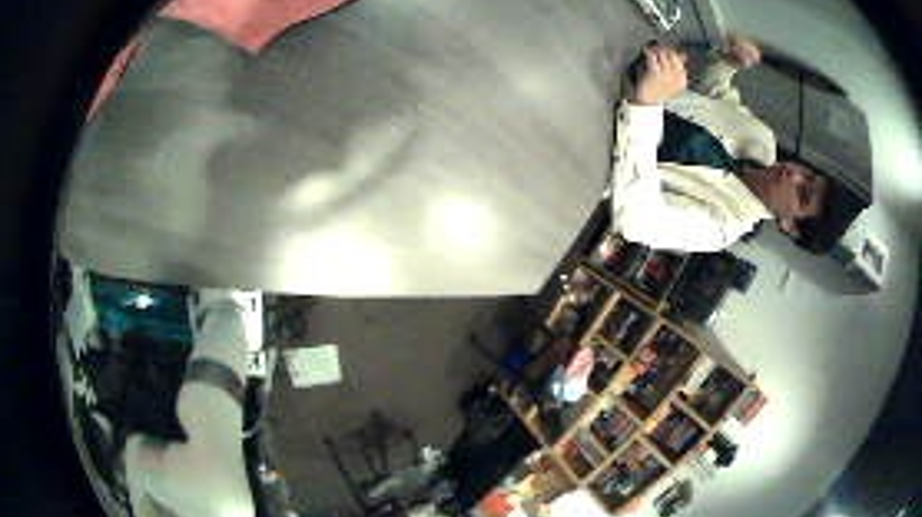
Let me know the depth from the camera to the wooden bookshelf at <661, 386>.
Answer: 155.8 centimetres
